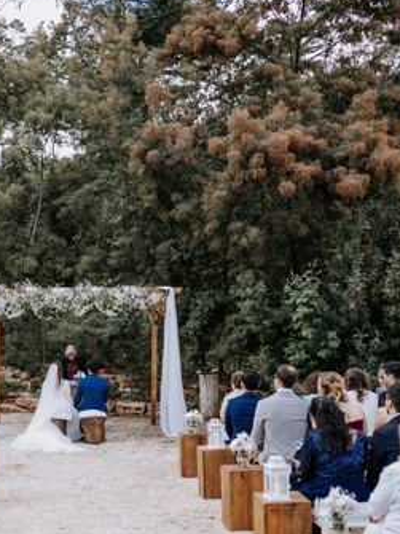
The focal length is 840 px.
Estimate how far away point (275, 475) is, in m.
6.20
